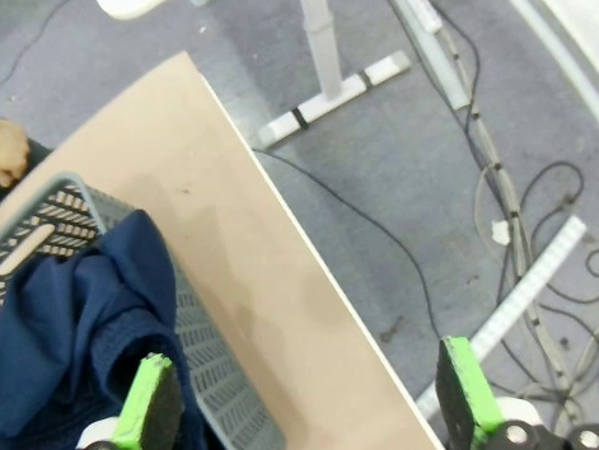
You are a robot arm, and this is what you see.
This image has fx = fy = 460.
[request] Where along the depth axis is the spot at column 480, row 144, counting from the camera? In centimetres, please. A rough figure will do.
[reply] That's 127 cm.
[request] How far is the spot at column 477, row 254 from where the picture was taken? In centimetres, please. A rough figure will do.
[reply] It's roughly 123 cm from the lens.
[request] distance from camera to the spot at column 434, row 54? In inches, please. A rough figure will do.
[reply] It's about 52 in away.
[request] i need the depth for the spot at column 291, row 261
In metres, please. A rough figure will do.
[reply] That's 0.42 m.
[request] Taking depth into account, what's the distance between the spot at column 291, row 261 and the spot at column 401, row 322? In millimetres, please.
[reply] Approximately 905 mm.
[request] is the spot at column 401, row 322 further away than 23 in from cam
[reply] yes
